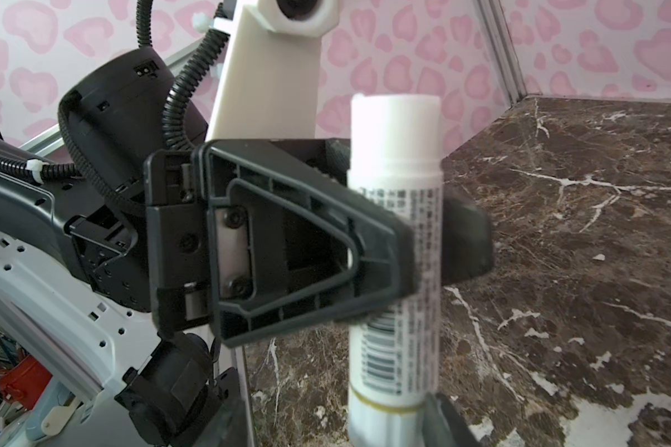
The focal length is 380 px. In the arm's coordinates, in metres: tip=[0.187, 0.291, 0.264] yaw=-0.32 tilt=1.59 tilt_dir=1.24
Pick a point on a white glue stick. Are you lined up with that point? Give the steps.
White glue stick: at (395, 353)
Spot straight below the gripper: (353, 419)
Gap right in the image ≈ 0.019 m
Gap up in the image ≈ 0.003 m
Image right, in the arm's axes = (cos(yaw), sin(yaw)) = (cos(-0.32), sin(-0.32)) = (0.949, -0.315)
Image up, in the arm's axes = (-sin(yaw), cos(yaw)) = (0.315, 0.949)
Move = gap right × image right + gap up × image up = 0.019 × (0.949, -0.315) + 0.003 × (0.315, 0.949) = (0.019, -0.003) m
New position = tip + move = (0.187, 0.291) + (0.019, -0.003) = (0.206, 0.288) m
Length of the move = √(0.019² + (-0.003)²) = 0.019 m
Lined up (within 0.02 m)? 0.019 < 0.02, so yes
